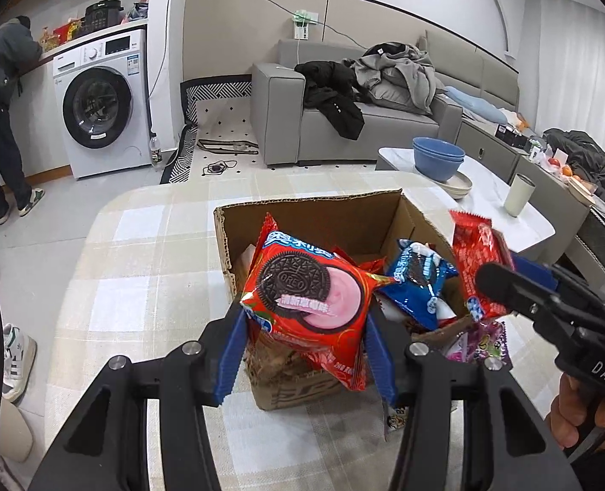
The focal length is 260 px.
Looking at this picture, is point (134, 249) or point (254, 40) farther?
point (254, 40)

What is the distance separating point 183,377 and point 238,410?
260 millimetres

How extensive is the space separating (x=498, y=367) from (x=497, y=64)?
4181mm

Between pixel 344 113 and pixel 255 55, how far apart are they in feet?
2.973

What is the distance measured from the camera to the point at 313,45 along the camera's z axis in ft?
5.342

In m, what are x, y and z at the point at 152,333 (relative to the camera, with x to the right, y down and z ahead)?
(-0.207, 0.123, 0.311)

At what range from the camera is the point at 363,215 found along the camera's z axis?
1.159 ft

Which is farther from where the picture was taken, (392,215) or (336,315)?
(392,215)

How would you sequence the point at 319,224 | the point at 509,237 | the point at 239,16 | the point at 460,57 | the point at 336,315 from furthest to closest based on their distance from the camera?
the point at 460,57, the point at 239,16, the point at 509,237, the point at 319,224, the point at 336,315

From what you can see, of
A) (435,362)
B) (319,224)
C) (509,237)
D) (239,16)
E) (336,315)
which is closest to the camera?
(435,362)

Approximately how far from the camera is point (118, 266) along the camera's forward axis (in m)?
0.377

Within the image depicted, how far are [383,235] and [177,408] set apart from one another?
1.227ft

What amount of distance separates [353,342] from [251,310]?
45mm

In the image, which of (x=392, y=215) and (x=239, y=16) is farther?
(x=239, y=16)

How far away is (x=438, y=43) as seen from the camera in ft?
6.287

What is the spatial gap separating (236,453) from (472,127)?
2.174 metres

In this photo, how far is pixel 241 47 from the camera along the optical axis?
1.547 m

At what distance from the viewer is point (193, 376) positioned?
0.070 metres

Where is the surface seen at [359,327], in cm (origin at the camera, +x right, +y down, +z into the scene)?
(2.4, 3.5, 10.6)

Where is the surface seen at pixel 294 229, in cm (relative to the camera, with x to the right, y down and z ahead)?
(-1.0, -2.1, 33.3)

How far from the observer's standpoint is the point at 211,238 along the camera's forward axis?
456 mm

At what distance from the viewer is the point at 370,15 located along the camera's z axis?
158.3 cm

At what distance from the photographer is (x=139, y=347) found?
29.2 centimetres
